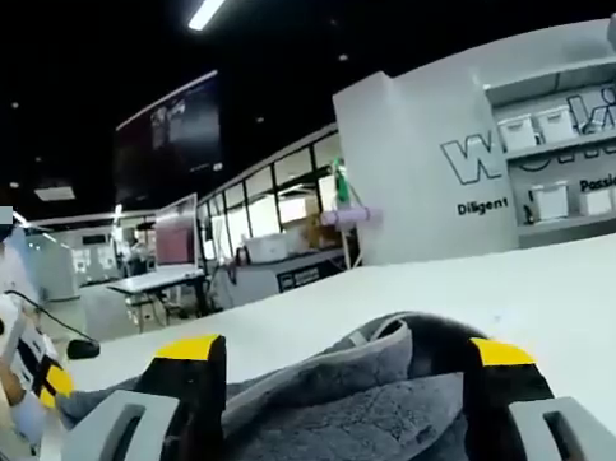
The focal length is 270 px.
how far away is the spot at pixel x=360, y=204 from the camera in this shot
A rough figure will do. 2.64 metres
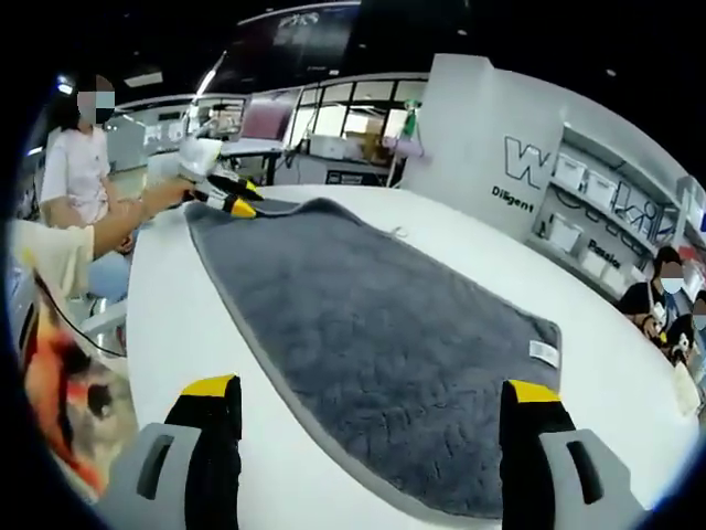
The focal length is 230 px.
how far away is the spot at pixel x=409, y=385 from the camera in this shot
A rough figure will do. 0.18 metres
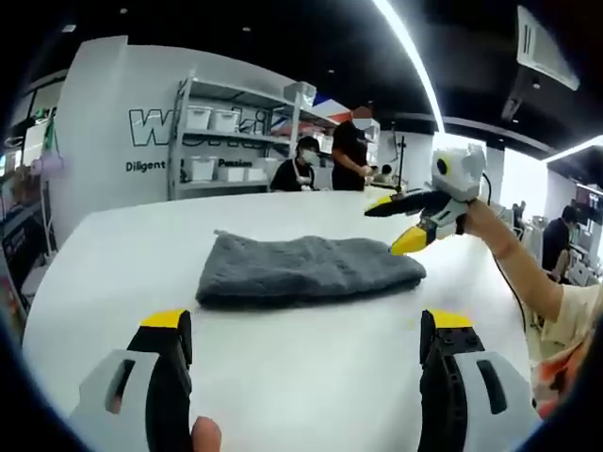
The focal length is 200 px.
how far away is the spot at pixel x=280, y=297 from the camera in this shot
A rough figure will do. 0.25 metres
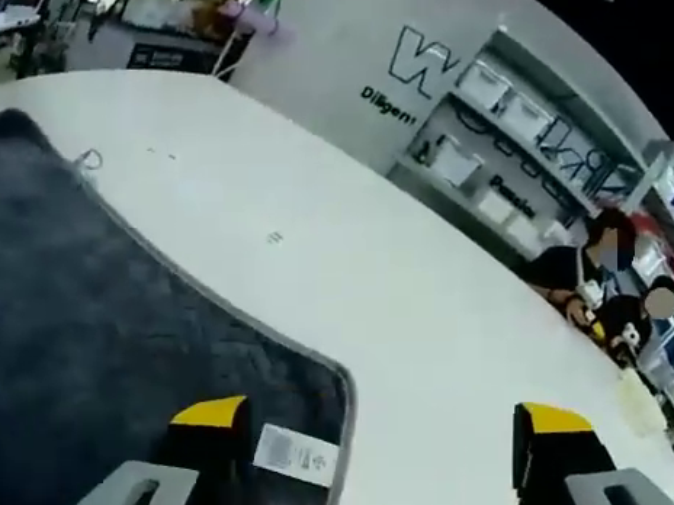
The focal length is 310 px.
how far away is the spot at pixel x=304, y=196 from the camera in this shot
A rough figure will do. 0.48 metres
